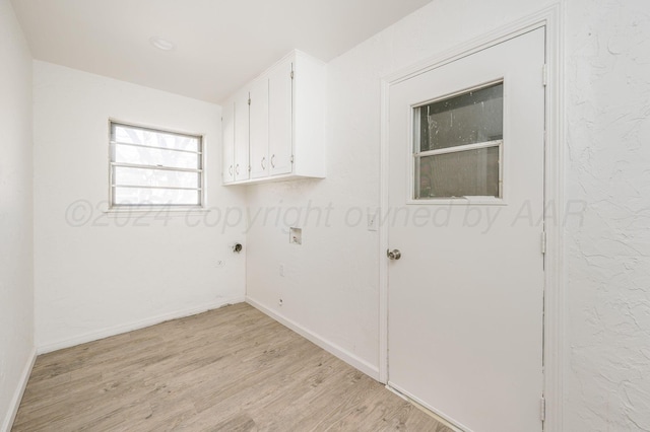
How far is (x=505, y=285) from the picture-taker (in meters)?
1.36

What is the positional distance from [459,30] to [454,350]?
1826mm

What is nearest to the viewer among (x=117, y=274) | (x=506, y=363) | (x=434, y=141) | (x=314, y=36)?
(x=506, y=363)

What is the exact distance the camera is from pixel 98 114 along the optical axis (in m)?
2.55

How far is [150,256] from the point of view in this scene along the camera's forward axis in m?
2.88

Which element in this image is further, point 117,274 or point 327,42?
point 117,274

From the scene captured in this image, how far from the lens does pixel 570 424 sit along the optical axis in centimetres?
117

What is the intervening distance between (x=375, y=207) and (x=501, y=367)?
1.15 m

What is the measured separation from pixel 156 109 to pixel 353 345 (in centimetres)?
308

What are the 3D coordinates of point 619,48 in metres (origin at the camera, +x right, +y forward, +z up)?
(1.17, 1.06, 0.67)

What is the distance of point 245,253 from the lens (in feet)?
11.8

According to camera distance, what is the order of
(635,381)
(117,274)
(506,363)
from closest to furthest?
(635,381), (506,363), (117,274)

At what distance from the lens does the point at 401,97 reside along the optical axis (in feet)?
5.83

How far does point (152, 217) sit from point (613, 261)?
3.53 metres

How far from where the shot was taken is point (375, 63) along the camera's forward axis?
1.95 meters

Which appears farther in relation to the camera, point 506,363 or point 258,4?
point 258,4

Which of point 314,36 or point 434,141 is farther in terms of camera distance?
point 314,36

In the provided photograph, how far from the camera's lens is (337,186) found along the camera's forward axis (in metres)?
2.24

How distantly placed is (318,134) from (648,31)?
182 centimetres

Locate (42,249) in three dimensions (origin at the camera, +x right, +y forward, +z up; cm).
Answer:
(-246, 232, -30)

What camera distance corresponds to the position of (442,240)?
1.59 meters

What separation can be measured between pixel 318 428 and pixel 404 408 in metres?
0.56

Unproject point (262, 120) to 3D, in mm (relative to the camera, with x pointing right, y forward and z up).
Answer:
(-591, 2529, 908)
